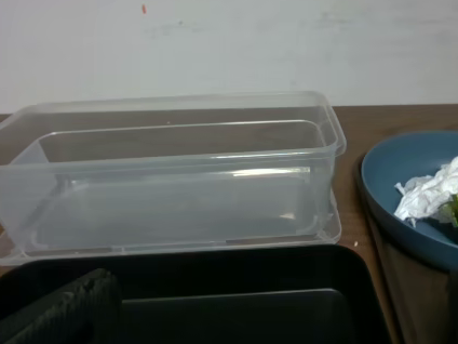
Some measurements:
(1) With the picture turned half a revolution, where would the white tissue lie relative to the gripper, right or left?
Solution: Left.
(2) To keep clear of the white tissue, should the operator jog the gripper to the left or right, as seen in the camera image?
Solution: Left.
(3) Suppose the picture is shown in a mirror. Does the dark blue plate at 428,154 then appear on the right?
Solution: No.
